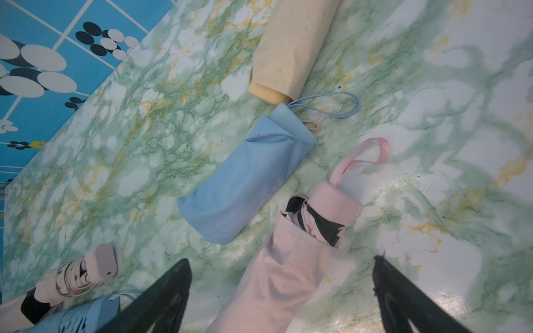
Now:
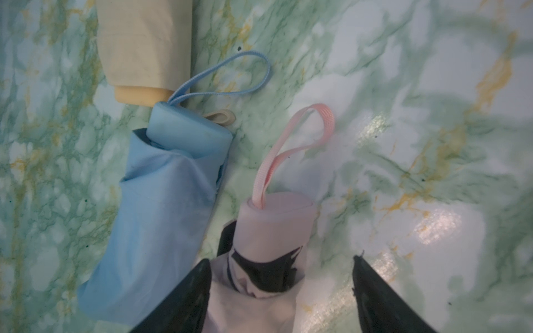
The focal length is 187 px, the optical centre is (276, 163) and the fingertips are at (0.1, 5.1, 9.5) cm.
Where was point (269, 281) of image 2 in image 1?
[325, 233]
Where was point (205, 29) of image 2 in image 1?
[320, 67]
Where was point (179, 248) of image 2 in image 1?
[257, 198]
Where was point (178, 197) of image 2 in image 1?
[277, 164]
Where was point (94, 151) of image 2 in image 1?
[207, 115]
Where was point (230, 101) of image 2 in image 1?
[321, 117]
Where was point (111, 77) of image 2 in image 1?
[257, 78]
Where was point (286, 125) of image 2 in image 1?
[358, 145]
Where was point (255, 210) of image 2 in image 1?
[332, 186]
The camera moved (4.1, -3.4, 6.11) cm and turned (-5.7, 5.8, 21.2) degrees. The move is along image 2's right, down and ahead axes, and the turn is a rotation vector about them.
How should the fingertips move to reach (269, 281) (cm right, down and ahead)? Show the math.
Same point in image 1: (325, 233)
Lens distortion: small
Without the rotation = (325, 233) rotated by (5.7, -5.8, -21.2) degrees = (322, 194)
Parallax in y = 194 − 281 = -87 px
Pixels from centre = 194 − 163 = 31 px
Depth = (focal length × move down − pixels from centre × move ahead) / parallax = (187 × (-3.4) − 31 × 6.11) / (-87) = (-635.8 − 189.41) / (-87) = -825.21 / (-87) = 9.5 cm
Right of the camera ≈ -0.4 cm
Down from the camera ≈ 5.7 cm
Offset = (right, down, depth) − fingertips = (-0.4, 5.7, 9.5) − (0.1, 5.1, 9.5) = (-0.5, 0.6, 0.0) cm
Is that point where the fingertips would close? yes
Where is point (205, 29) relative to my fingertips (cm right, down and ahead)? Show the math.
Same point in image 1: (320, 67)
Lens distortion: small, but non-square pixels can throw off triangulation
Depth by eye ≈ 14.9 cm
Right of the camera ≈ -5.7 cm
Down from the camera ≈ -10.0 cm
Offset = (right, down, depth) − fingertips = (-5.7, -10.0, 14.9) − (0.1, 5.1, 9.5) = (-5.8, -15.1, 5.4) cm
Is that point where the fingertips would close? no
